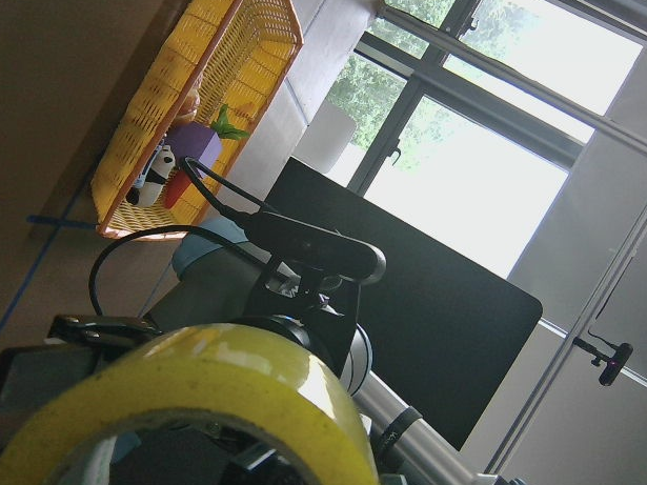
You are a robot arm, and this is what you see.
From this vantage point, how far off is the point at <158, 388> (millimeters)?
130

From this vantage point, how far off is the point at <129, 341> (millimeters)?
224

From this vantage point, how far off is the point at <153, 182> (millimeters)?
660

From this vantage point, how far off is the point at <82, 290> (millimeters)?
751

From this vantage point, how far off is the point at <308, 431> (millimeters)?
127

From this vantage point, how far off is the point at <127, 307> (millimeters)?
944

